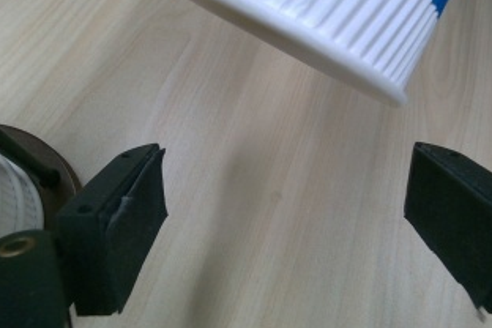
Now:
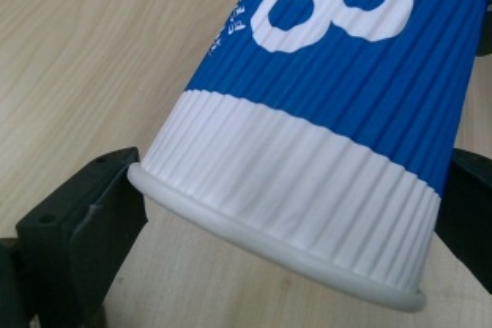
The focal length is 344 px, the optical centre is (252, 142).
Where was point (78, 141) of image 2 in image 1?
[64, 35]
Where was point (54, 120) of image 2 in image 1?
[38, 10]
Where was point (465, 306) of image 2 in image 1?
hidden
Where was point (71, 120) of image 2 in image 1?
[57, 13]
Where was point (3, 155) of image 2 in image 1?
out of view
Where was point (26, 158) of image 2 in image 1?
[5, 46]
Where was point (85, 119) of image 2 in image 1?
[73, 13]
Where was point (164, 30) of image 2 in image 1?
out of view
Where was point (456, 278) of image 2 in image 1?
hidden
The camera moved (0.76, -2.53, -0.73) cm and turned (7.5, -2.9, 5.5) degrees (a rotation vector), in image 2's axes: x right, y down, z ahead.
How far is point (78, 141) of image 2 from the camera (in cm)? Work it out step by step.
Same point in image 1: (64, 35)
Lens distortion: small
Corrected for the turn = (64, 35) rotated by (-7.5, 2.9, -5.5) degrees = (84, 101)
Shift in y = 101 - 141 = -40 px
Pixels from centre = 101 - 142 = -41 px
Depth = (focal length * move down - pixels from centre * move ahead) / shift = (344 * (-2.53) - (-41) * (-0.73)) / (-40) = (-870.32 - 29.93) / (-40) = -900.25 / (-40) = 22.5 cm
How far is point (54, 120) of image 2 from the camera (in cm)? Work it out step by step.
Same point in image 1: (38, 10)
Lens distortion: small
Corrected for the turn = (38, 10) rotated by (-7.5, 2.9, -5.5) degrees = (60, 81)
Shift in y = 81 - 120 = -39 px
Pixels from centre = 81 - 142 = -61 px
Depth = (focal length * move down - pixels from centre * move ahead) / shift = (344 * (-2.53) - (-61) * (-0.73)) / (-39) = (-870.32 - 44.53) / (-39) = -914.85 / (-39) = 23.5 cm
